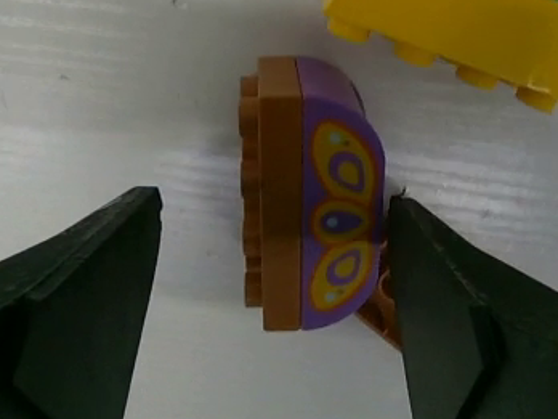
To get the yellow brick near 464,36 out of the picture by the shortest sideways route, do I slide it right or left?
right
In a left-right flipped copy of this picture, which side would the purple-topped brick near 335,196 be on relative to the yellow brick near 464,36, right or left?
right
